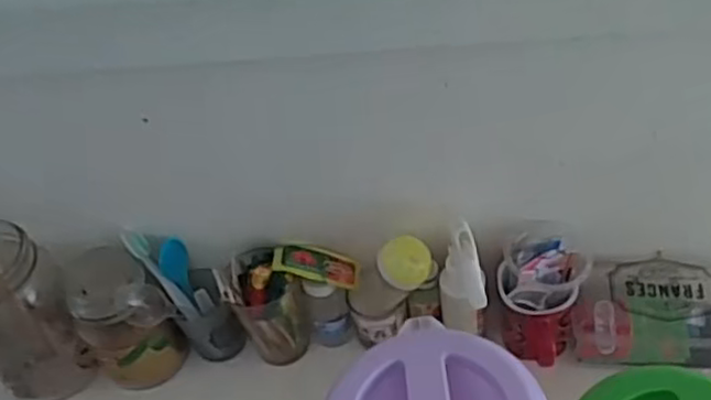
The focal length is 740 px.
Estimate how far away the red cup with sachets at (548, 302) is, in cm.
63.4
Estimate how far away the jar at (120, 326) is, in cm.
65.4
